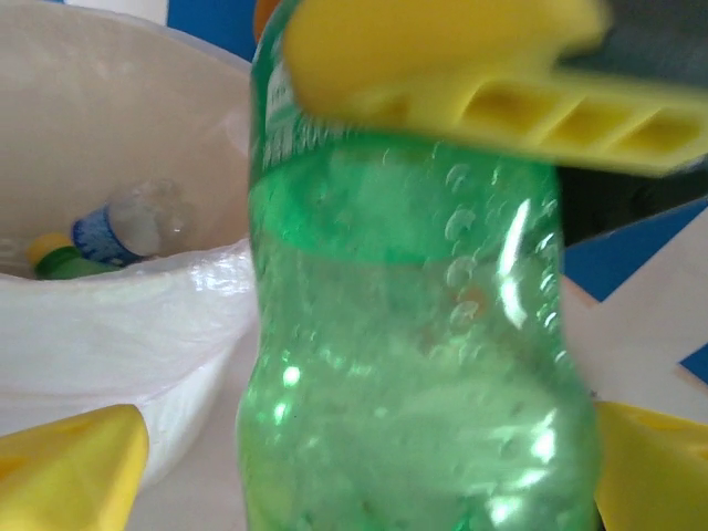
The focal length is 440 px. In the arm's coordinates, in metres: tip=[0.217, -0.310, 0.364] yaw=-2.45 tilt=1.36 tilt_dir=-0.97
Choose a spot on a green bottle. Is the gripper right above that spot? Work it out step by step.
Green bottle: pixel (55, 259)
Where the gripper would land: (361, 426)
Gap right in the picture ≈ -0.163 m
Gap up in the picture ≈ 0.191 m
Picture right, in the arm's axes = (cos(yaw), sin(yaw)) = (cos(-2.45), sin(-2.45)) = (-0.770, -0.638)
Picture up, in the arm's axes = (-sin(yaw), cos(yaw)) = (0.638, -0.770)
Move = gap right × picture right + gap up × picture up = -0.163 × (-0.770, -0.638) + 0.191 × (0.638, -0.770) = (0.247, -0.043) m
New position = tip + move = (0.217, -0.310) + (0.247, -0.043) = (0.464, -0.353) m
Distance to move = √(0.247² + (-0.043)²) = 0.251 m
Lined up (within 0.02 m)? 0.251 ≥ 0.02, so no
